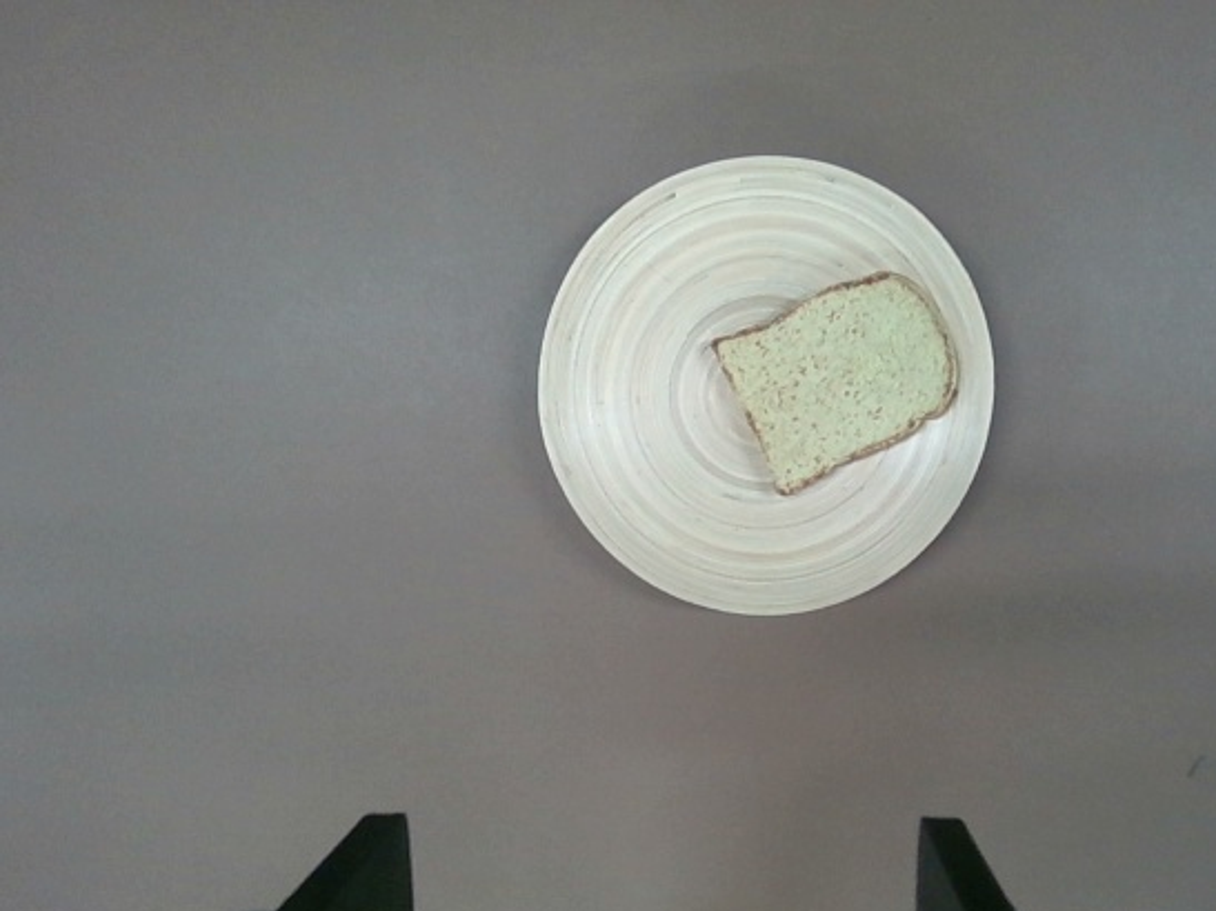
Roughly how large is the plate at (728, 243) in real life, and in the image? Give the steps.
Real span ≈ 30.3 cm
Edges: (747, 611), (785, 157)
Span in the image = √((785 - 747)² + (611 - 157)²) = 456 px
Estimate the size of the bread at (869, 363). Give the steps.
Real span ≈ 14.2 cm
Edges: (748, 419), (946, 328)
Span in the image = √((946 - 748)² + (419 - 328)²) = 218 px
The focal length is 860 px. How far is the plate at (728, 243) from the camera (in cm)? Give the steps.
Depth = focal length × real span / span in the image = 860 × 30.3 / 456 = 57.1 cm
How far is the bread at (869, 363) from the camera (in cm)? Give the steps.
Depth = focal length × real span / span in the image = 860 × 14.2 / 218 = 56.0 cm
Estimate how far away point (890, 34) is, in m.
0.569
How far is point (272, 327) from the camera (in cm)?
61.4
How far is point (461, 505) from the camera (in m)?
0.636
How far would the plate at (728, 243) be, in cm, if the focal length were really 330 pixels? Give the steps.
Depth = focal length × real span / span in the image = 330 × 30.3 / 456 = 21.9 cm
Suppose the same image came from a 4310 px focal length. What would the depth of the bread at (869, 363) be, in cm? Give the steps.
Depth = focal length × real span / span in the image = 4310 × 14.2 / 218 = 280.7 cm
